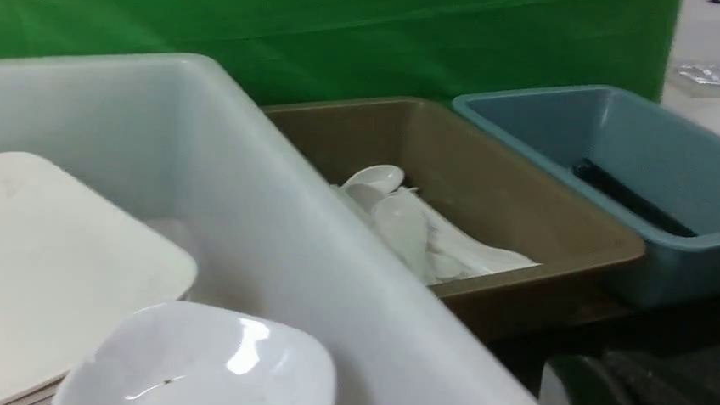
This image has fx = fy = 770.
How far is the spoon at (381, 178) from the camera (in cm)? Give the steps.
True size ≈ 4.7 cm
Edge pixels: (353, 174), (402, 181)
Apparent size = √((402 - 353)² + (181 - 174)²) = 49 px
Distance from the camera = focal length · true size / apparent size = 770 · 4.7 / 49 = 73.9 cm
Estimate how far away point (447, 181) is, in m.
0.73
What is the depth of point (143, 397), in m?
0.40
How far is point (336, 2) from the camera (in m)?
0.69
